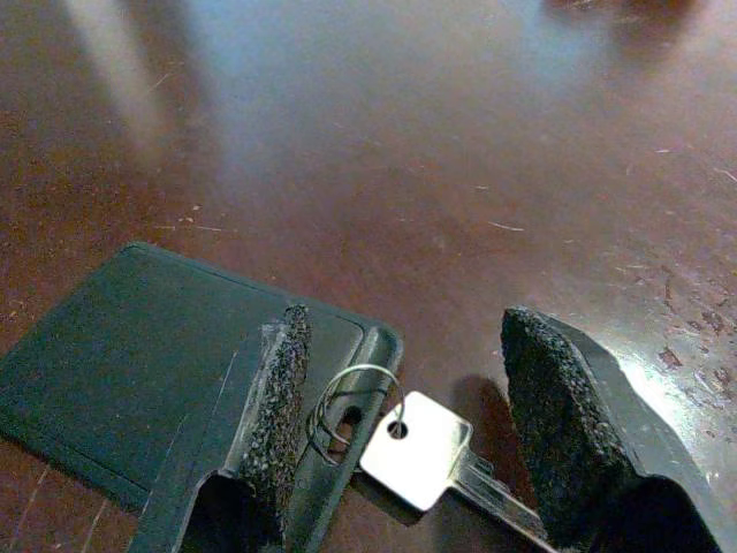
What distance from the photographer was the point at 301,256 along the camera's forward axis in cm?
14.8

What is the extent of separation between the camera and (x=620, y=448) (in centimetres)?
6.4

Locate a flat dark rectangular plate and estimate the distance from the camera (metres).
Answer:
(138,346), 0.127 metres

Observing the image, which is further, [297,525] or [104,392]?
[104,392]

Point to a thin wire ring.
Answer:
(355,404)

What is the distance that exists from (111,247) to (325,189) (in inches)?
2.94

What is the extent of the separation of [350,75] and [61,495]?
0.198 m

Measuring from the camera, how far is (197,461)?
0.212 ft

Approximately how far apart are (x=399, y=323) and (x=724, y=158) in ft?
0.472

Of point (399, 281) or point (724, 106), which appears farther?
point (724, 106)

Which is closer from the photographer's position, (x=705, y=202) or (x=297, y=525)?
(x=297, y=525)

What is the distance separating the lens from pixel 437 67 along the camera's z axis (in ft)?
0.746

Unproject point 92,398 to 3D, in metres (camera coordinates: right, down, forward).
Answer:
(-0.068, 0.032, 0.117)

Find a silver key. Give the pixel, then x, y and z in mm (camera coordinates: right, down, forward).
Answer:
(422,462), at (13, 43, 104)

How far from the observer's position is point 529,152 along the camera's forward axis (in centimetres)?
18.0

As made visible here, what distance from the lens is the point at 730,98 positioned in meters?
0.199

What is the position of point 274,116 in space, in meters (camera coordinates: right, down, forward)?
(-0.039, -0.066, 0.203)

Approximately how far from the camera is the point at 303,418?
11.0cm

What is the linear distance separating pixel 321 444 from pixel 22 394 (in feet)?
0.258

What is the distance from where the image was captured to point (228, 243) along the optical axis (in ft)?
0.502
